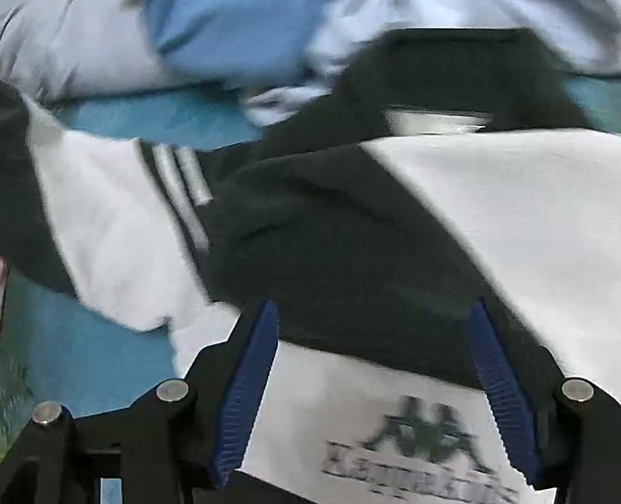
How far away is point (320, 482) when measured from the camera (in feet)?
0.895

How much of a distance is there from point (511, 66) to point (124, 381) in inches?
16.00

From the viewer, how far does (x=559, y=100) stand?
21.8 cm

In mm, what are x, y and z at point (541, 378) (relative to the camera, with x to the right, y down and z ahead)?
(45, 27, 78)

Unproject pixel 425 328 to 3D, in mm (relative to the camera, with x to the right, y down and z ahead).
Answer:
(69, 48, 262)

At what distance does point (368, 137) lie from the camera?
10.28 inches

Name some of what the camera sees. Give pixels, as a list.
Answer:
- sleeve (101, 217)

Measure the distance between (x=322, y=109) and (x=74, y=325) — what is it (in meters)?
0.344

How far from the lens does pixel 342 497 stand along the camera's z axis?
265mm

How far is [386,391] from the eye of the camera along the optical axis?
269 mm

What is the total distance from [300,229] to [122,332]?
22.0cm

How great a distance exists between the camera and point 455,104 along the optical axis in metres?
0.259

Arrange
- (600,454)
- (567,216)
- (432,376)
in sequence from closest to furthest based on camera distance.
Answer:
1. (600,454)
2. (567,216)
3. (432,376)

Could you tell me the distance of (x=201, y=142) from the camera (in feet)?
1.263

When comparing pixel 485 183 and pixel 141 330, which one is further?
pixel 141 330

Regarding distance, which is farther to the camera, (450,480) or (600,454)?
(450,480)

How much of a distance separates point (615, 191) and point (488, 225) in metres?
0.076

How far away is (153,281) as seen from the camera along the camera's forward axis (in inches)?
13.94
